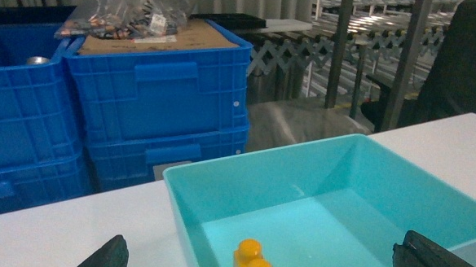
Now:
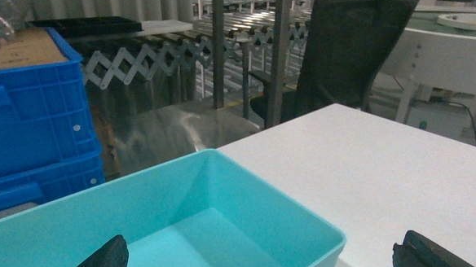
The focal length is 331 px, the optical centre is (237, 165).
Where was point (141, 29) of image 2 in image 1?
[265, 26]
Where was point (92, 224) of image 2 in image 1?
[257, 180]
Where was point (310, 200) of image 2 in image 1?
hidden
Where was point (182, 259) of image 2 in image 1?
[326, 224]
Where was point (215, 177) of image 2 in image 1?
[359, 159]
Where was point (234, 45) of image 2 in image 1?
[351, 47]
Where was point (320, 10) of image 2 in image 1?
[463, 15]
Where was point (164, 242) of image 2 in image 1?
[308, 208]
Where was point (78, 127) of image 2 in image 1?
[237, 103]
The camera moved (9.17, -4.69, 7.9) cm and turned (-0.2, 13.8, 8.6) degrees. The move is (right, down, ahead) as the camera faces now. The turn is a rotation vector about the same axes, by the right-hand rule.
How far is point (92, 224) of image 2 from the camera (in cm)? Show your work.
Same point in image 1: (257, 180)
Lens distortion: small
Corrected for the turn = (257, 180) rotated by (0.2, -13.8, -8.6) degrees = (179, 182)
Shift in x = 179 - 92 = 87 px
Pixels from centre = 179 - 237 = -58 px
Depth = (focal length · move right - pixels from centre · move ahead) / shift = (331 · 9.17 - (-58) · 7.9) / 87 = (3035.27 - (-458.2)) / 87 = 3493.47 / 87 = 40.2 cm
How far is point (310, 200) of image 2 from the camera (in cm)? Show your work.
Same point in image 1: hidden, so can't triangulate
Estimated depth ≈ 54.0 cm
